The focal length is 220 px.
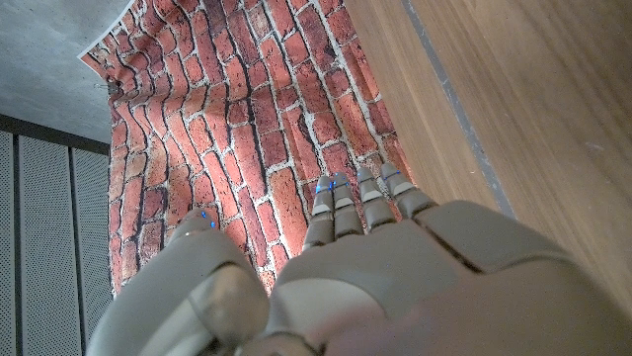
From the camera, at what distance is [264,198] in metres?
0.51

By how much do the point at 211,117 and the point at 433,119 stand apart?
21.36 inches

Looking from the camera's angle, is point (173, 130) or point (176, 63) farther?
point (176, 63)

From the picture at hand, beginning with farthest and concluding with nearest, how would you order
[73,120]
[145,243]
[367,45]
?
[73,120], [145,243], [367,45]

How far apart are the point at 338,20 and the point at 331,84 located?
0.571 feet

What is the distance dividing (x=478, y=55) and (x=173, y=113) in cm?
73.2

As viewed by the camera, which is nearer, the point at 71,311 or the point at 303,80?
the point at 303,80

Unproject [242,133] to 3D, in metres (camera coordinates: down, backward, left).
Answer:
(-0.120, -0.564, 0.177)

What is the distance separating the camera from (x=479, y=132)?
21.8 centimetres

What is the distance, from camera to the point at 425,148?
371mm

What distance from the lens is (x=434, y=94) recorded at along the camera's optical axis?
27.9 centimetres

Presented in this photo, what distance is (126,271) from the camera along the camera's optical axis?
0.55 m

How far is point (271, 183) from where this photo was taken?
511 mm

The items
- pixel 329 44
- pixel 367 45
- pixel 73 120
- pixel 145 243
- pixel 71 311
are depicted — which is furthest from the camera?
pixel 73 120

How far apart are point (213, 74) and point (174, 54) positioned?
0.608 ft

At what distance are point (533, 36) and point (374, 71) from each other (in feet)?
1.36

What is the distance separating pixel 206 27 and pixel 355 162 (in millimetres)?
683

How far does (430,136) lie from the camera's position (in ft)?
1.09

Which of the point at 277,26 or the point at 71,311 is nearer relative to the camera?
the point at 277,26

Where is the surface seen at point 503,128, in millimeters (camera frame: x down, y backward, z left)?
(-43, -185, -161)

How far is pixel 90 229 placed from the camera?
117.8 cm

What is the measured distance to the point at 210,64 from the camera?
73.3cm

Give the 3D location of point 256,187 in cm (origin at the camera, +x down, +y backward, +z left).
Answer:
(0.8, -52.1, 13.0)
